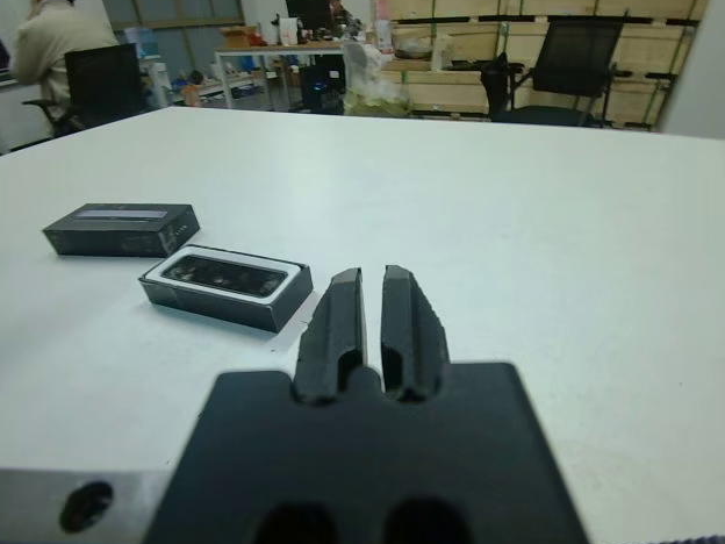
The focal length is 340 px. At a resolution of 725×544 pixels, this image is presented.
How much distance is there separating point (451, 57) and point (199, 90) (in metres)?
2.647

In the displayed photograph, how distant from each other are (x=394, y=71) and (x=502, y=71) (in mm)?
743

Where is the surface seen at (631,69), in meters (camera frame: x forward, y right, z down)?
(1.914, 1.514, -1.143)

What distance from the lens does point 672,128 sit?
72.19 inches

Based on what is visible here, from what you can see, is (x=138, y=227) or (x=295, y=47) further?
(x=295, y=47)

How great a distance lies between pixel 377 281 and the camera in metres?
0.253

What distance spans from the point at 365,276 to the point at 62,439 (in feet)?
0.631

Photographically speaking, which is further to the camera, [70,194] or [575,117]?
[575,117]

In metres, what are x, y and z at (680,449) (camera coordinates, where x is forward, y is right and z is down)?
(0.140, 0.140, 0.078)

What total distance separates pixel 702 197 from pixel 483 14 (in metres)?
2.361

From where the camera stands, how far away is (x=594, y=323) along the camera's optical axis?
20.6 centimetres

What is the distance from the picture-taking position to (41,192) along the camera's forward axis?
0.449 m

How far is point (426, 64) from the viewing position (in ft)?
7.571

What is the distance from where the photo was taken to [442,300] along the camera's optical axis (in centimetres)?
23.1

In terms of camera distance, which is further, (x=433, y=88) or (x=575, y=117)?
(x=433, y=88)

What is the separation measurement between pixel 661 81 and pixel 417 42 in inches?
57.43

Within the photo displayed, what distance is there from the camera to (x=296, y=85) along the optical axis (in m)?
3.920

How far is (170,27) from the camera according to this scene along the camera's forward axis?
382.2 cm

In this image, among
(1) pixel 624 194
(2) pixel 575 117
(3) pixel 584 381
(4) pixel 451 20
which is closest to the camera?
(3) pixel 584 381

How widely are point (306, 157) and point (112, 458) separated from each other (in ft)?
1.427

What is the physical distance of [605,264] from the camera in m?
0.255

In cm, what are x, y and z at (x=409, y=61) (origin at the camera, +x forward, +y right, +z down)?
(235.6, 31.4, -139.9)

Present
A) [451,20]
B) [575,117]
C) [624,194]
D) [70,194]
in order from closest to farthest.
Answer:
[624,194] → [70,194] → [575,117] → [451,20]
